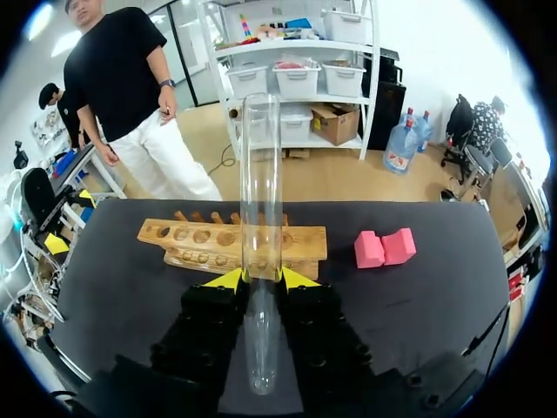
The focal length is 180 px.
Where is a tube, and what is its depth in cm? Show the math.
Location: (262, 160)
Endpoints: (242, 244), (281, 244)
Apparent size = 281 - 242 = 39 px
Actual size ≈ 2.3 cm
Distance = focal length * actual size / apparent size = 180 * 2.3 / 39 = 10.6 cm
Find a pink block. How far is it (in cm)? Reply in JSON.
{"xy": [370, 254], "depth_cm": 20.7}
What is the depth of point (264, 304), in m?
0.096
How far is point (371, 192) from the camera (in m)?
1.251
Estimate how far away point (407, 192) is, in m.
1.188
